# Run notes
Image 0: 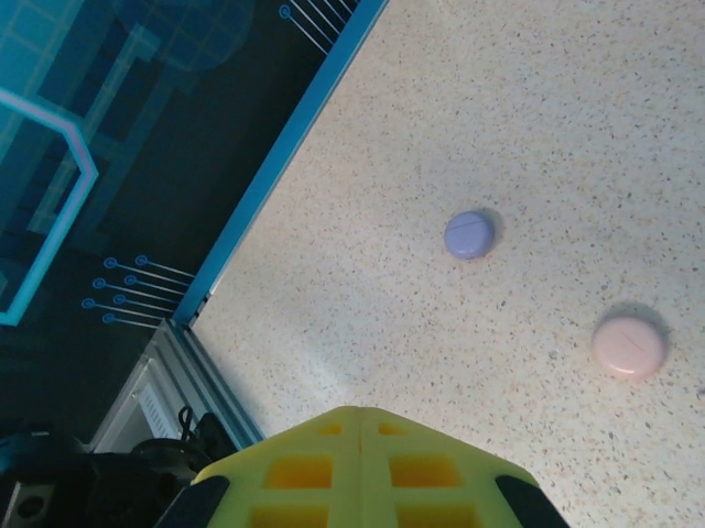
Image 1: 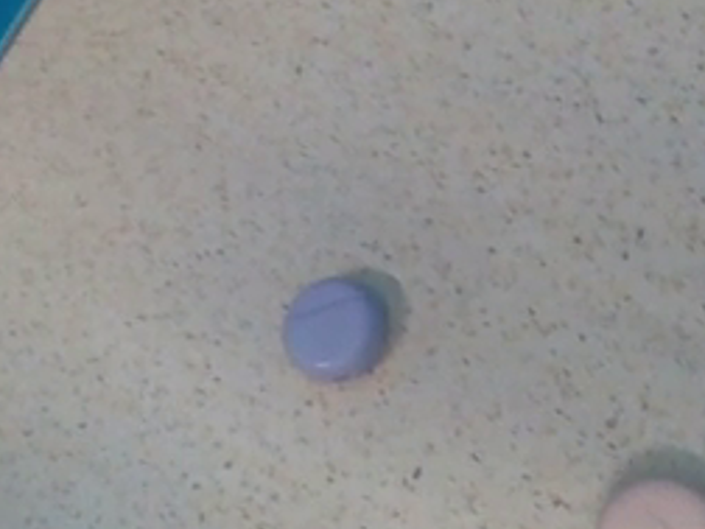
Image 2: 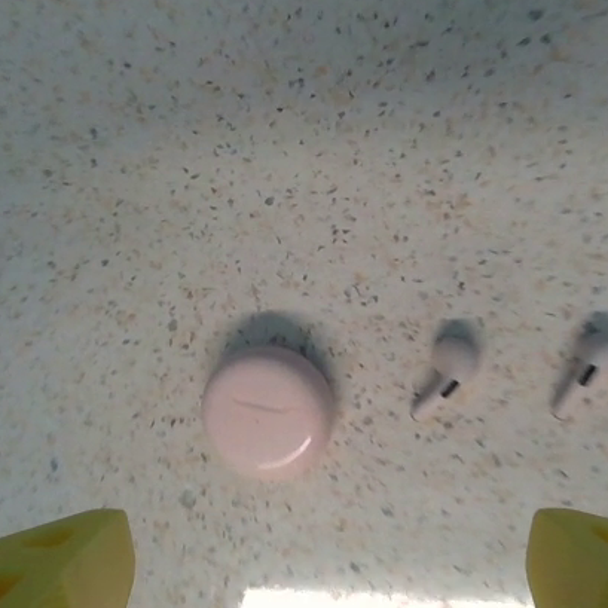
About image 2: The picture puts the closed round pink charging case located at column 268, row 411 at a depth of 0.205 meters.
